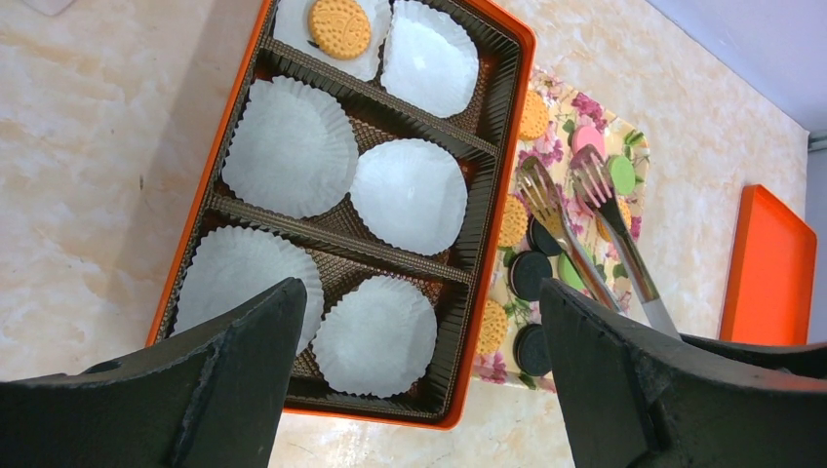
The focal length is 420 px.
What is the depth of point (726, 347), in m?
0.286
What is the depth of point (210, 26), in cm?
28.8
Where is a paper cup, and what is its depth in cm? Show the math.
Position in the image: (374, 341)
Edge pixels: (332, 387), (423, 295)
Apparent size = √((423 − 332)² + (387 − 295)²) = 129 px
Physical size ≈ 9.4 cm
Depth = focal length × physical size ÷ apparent size = 420 × 9.4 ÷ 129 = 30.6 cm
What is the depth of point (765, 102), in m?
0.656
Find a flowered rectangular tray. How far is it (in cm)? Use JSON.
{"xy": [575, 111], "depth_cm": 44.5}
